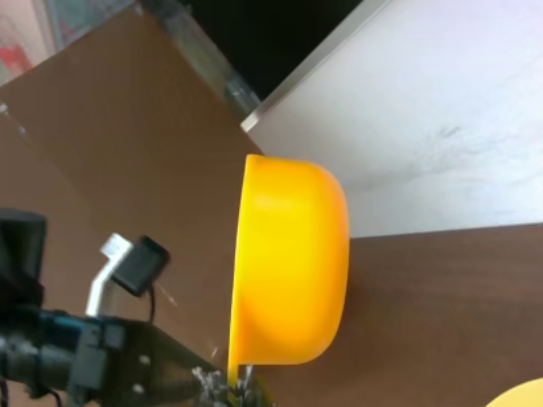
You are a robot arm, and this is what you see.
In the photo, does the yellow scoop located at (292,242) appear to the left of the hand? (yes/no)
No.
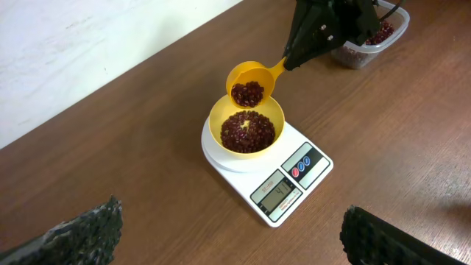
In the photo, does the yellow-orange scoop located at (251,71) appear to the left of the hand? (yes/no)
No.
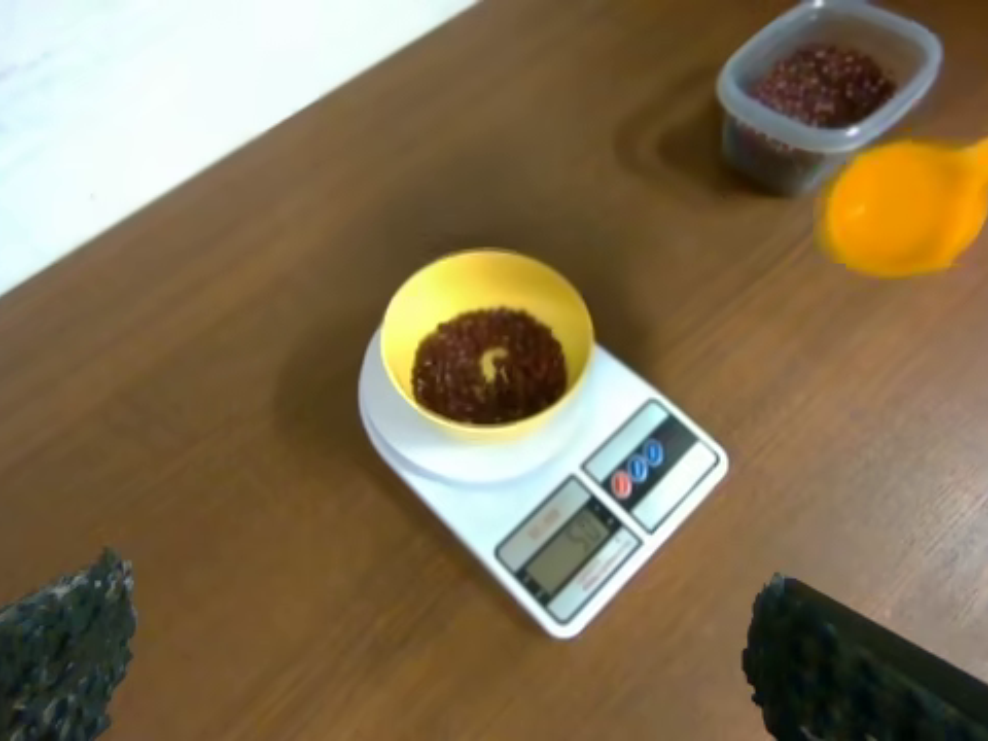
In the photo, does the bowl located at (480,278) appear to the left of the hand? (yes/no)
No.
